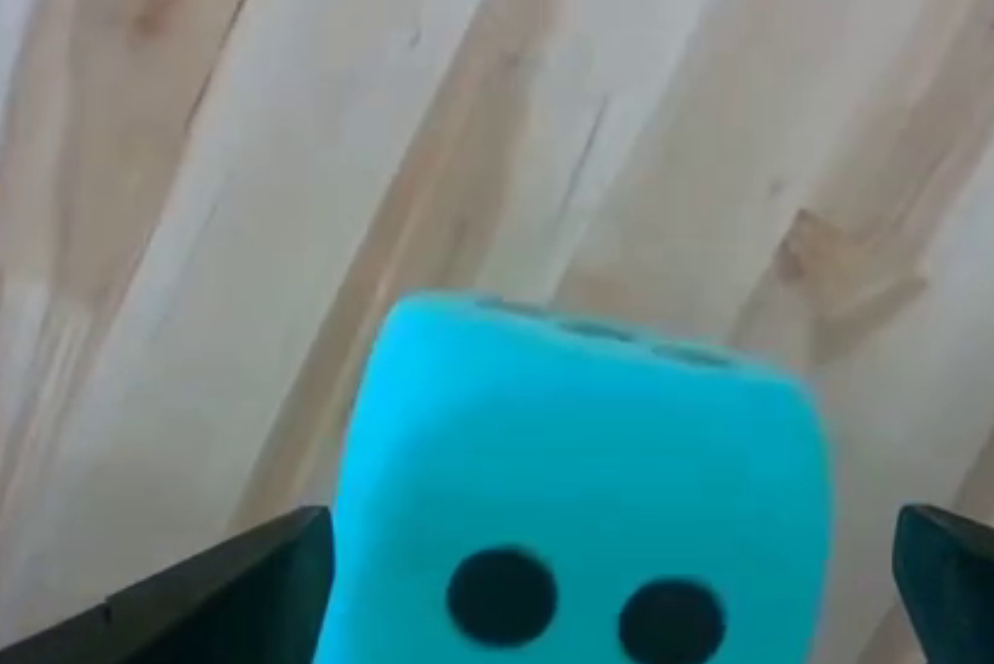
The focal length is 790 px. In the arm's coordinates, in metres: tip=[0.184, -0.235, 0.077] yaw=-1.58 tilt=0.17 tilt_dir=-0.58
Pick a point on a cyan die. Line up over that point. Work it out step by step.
Cyan die: pixel (579, 597)
Going straight down, the gripper lands at: (621, 533)
Gap right in the image ≈ -0.007 m
Gap up in the image ≈ -0.008 m
Image right, in the arm's axes = (cos(yaw), sin(yaw)) = (cos(-1.58), sin(-1.58)) = (-0.009, -1.000)
Image up, in the arm's axes = (-sin(yaw), cos(yaw)) = (1.000, -0.009)
Move = gap right × image right + gap up × image up = -0.007 × (-0.009, -1.000) + (-0.008) × (1.000, -0.009) = (-0.008, 0.007) m
New position = tip + move = (0.184, -0.235) + (-0.008, 0.007) = (0.176, -0.228) m
Distance to move = √((-0.008)² + 0.007²) = 0.011 m
Already lined up (within 0.02 m)? 0.011 < 0.02, so yes
